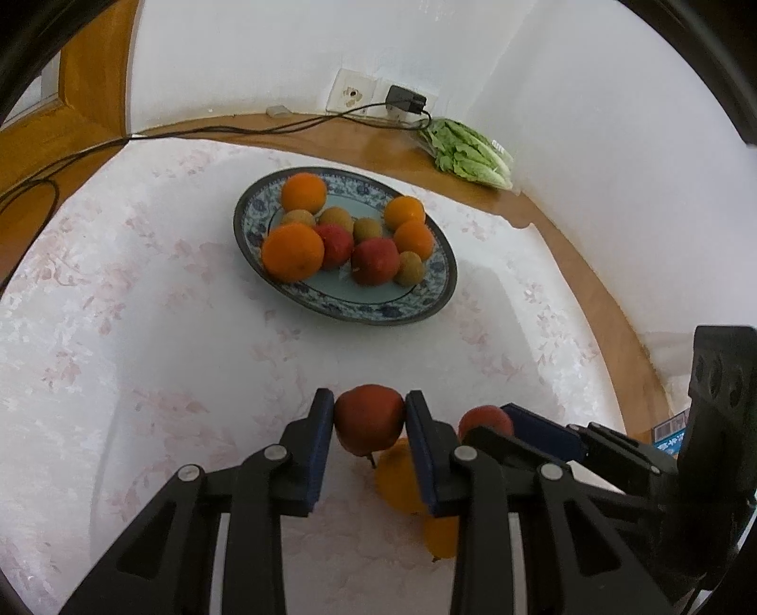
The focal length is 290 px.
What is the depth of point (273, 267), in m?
0.15
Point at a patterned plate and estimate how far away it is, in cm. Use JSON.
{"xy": [330, 293], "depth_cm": 18.2}
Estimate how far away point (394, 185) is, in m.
0.32
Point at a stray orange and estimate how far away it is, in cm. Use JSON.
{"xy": [293, 248], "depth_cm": 14.9}
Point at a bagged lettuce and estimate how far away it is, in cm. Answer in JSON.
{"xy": [463, 152], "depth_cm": 41.7}
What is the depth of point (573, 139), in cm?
42.6
